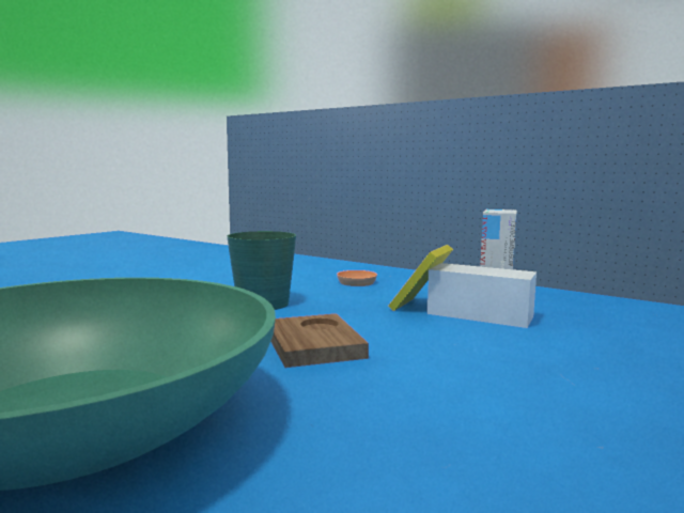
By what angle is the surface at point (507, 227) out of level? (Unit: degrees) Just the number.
90
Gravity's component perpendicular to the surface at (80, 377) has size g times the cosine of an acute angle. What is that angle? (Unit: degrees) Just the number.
0
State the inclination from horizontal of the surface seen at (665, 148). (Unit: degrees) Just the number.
90
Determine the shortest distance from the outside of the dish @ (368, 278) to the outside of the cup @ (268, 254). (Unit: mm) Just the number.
93
